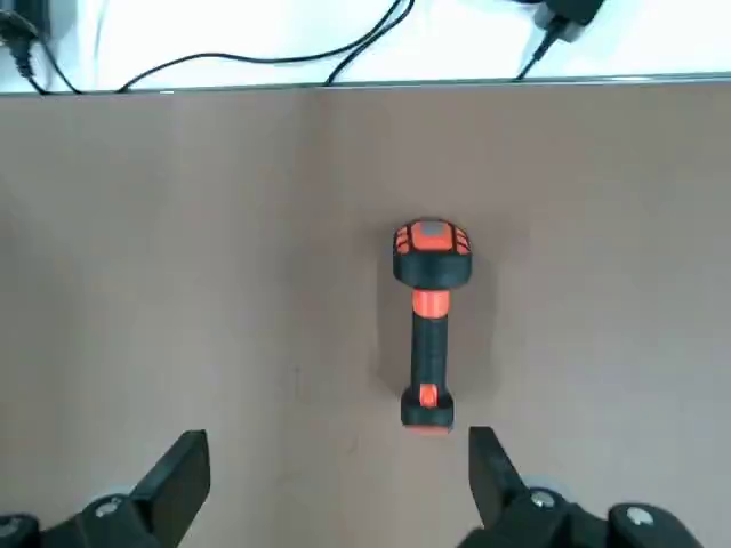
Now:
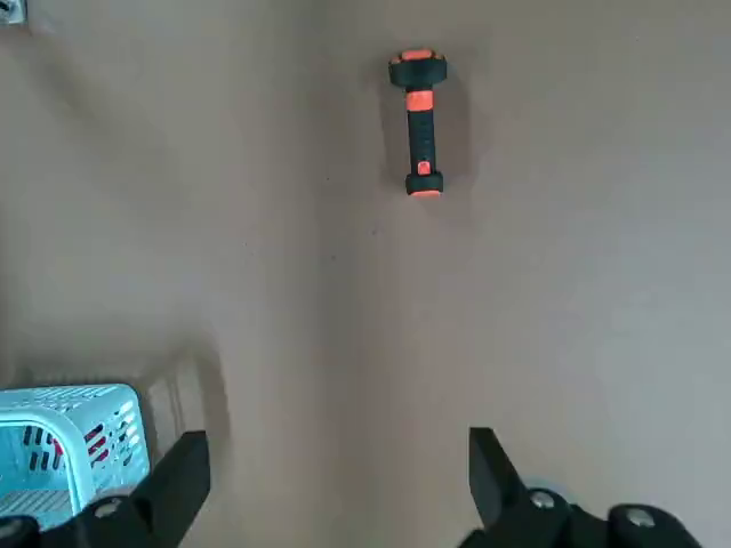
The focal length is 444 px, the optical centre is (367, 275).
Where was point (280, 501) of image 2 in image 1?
out of view
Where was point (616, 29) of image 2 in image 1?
[693, 227]
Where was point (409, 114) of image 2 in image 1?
[415, 318]
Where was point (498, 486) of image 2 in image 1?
on the gripper
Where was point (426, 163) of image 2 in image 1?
[432, 388]
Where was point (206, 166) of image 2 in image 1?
[146, 328]
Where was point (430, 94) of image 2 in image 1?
[445, 295]
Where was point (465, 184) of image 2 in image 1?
[483, 399]
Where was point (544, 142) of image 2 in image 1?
[593, 358]
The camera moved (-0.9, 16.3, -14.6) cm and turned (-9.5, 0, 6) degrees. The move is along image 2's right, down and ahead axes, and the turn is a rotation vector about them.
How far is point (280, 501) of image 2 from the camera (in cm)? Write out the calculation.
Match in image 1: out of view, so can't triangulate
Depth by eye ≈ 72.9 cm
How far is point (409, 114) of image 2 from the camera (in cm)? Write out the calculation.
Match in image 1: (415, 318)
Lens distortion: small
With the camera's turn undone = (415, 318) rotated by (9.5, 0, -6) degrees = (415, 239)
Parallax in y = 239 − 114 = 125 px
Pixels from centre = 239 − 275 = -36 px
Depth = (focal length × move down − pixels from centre × move ahead) / parallax = (444 × 16.3 − (-36) × (-14.6)) / 125 = (7237.2 − 525.6) / 125 = 6711.6 / 125 = 53.7 cm
